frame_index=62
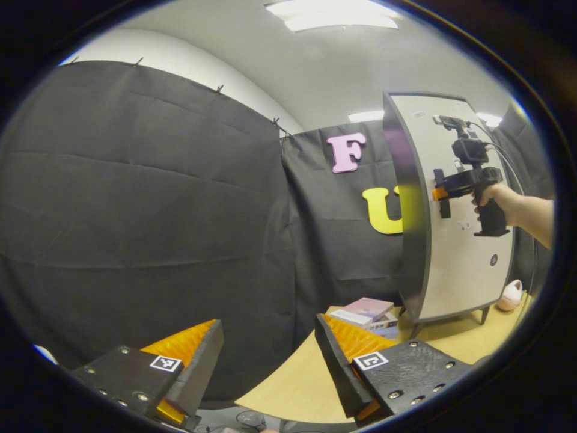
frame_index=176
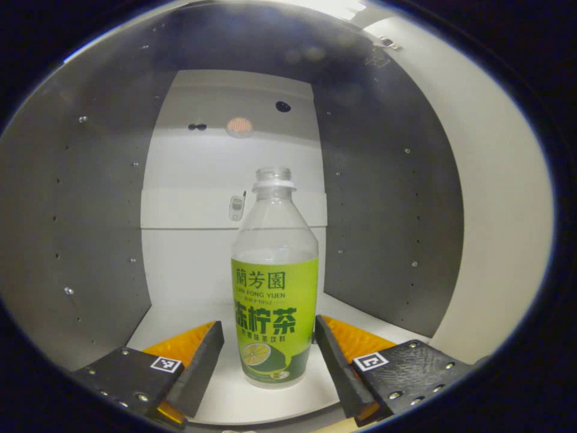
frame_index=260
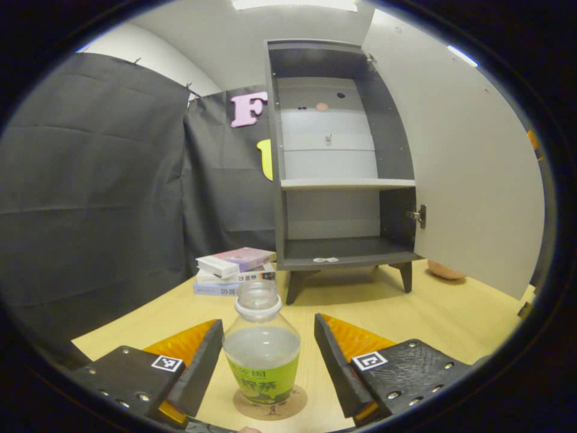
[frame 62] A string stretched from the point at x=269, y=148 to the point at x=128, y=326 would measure 132 cm.
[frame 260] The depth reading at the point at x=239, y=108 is 111 cm.
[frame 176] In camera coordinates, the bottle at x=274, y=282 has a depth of 11 cm.
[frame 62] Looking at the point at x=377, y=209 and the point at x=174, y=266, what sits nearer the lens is the point at x=174, y=266.
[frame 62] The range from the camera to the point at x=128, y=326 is 34 cm.
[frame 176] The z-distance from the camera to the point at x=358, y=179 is 30 cm.
